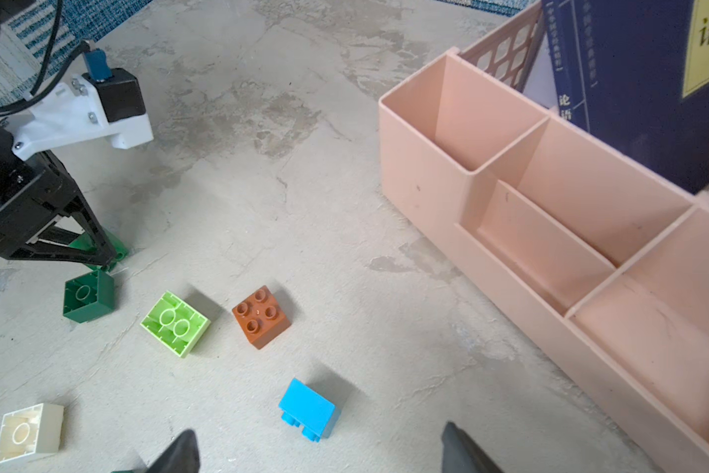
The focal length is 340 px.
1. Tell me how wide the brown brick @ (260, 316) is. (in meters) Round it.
Around 0.03m.
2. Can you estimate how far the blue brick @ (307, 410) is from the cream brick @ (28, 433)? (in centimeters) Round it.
Around 21cm.
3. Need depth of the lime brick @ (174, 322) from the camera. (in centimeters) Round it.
Around 26cm.
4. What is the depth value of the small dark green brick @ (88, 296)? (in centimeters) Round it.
Around 28cm.
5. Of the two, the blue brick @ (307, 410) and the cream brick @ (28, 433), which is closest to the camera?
The blue brick.
